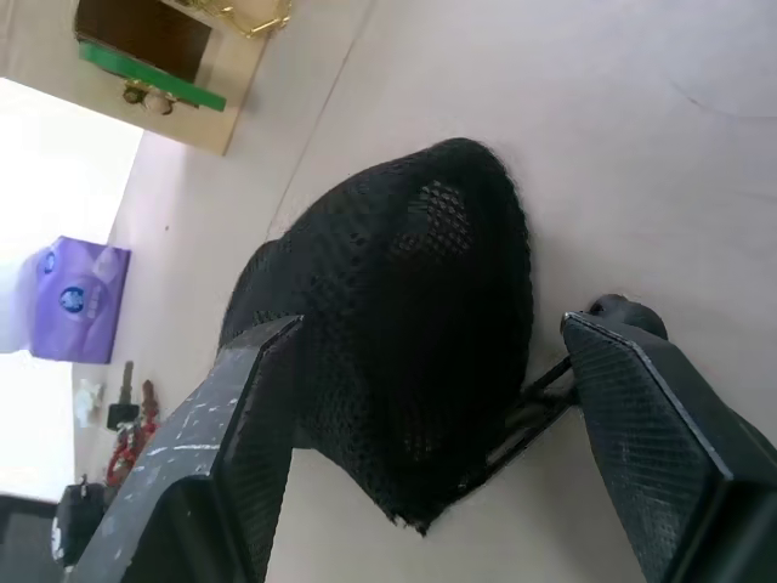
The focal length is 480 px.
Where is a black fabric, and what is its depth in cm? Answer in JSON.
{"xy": [392, 413], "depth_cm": 10.1}
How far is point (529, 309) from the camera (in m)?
0.12
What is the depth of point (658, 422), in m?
0.07
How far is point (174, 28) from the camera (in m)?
0.25
